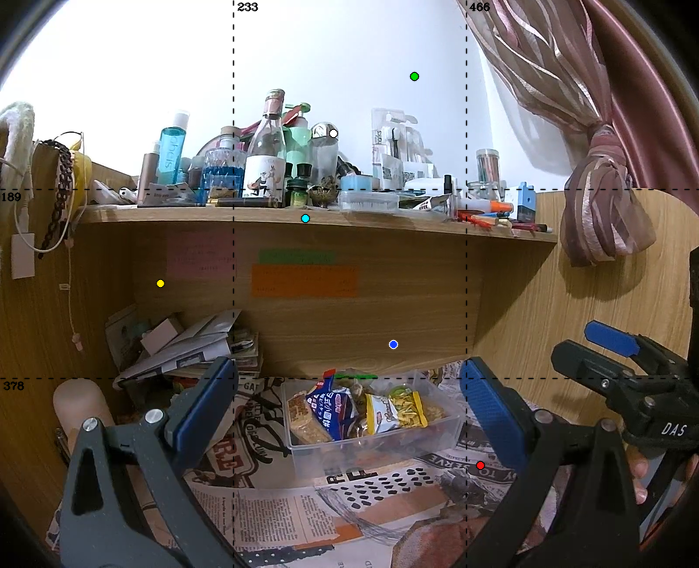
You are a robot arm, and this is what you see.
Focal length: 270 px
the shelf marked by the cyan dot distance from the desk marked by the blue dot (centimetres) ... 38.9
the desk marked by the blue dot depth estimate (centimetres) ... 57.2
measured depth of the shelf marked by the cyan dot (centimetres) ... 27.3
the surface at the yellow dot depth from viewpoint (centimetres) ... 42.6
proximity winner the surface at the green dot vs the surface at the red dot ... surface at the red dot
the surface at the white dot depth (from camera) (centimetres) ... 36.8
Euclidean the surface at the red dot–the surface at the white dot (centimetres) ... 54.7
